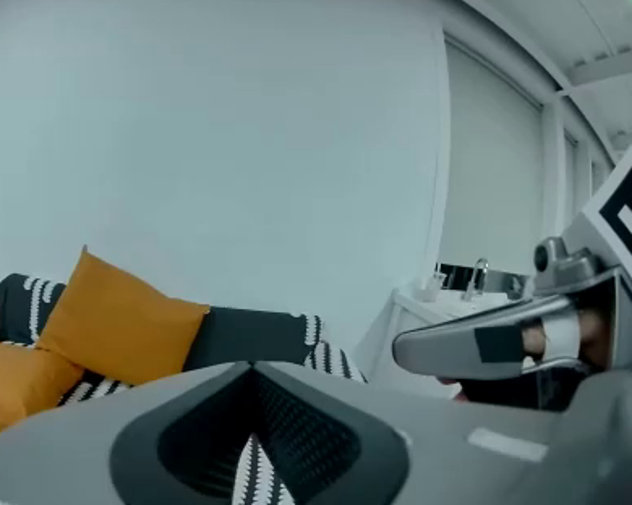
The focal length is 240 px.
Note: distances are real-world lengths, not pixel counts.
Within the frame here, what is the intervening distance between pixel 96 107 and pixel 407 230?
4.940 feet

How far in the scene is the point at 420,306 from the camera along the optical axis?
1039 mm

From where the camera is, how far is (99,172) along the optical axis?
2.348ft

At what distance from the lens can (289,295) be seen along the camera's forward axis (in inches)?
40.45

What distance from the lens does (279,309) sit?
1.02m

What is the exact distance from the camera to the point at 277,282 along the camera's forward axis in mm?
1004

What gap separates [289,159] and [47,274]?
3.928ft

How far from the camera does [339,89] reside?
3.209 feet

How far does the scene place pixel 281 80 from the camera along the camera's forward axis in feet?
2.94

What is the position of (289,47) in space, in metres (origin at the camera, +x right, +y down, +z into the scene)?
(-0.073, -0.899, 0.887)

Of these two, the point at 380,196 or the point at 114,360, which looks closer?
the point at 114,360

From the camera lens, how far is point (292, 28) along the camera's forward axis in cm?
87.8

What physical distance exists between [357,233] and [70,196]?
1259mm

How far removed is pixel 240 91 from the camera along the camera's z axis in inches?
33.62

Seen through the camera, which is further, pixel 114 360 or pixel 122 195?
pixel 122 195

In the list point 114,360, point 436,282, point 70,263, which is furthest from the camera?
point 436,282

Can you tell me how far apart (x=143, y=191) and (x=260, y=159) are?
19.26 inches

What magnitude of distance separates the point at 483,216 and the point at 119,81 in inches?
80.28

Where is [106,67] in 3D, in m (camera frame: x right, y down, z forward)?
(-0.856, -0.829, 0.649)

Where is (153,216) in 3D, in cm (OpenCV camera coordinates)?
(-63.1, -14.6, 81.4)

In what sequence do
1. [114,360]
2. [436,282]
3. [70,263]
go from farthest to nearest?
[436,282]
[70,263]
[114,360]

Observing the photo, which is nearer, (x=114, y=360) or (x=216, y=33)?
(x=114, y=360)

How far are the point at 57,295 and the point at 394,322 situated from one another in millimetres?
1528
